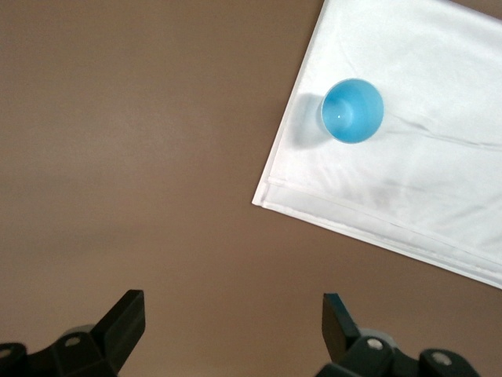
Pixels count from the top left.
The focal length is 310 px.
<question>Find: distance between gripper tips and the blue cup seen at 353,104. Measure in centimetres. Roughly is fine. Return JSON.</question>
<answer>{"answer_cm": 36}</answer>
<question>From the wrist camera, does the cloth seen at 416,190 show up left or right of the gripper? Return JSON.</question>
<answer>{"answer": "right"}</answer>
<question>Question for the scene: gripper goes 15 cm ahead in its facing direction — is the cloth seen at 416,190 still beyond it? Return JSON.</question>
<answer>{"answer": true}</answer>
